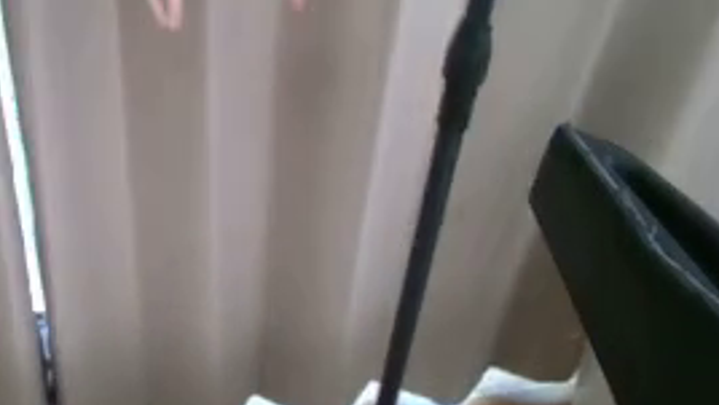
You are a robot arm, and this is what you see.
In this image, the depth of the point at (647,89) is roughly 116.4 cm.
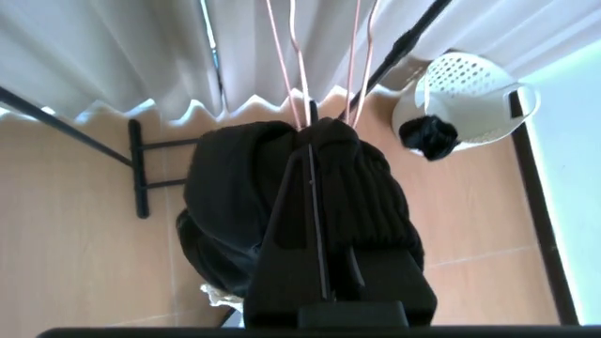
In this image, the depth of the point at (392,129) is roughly 145.0 cm.
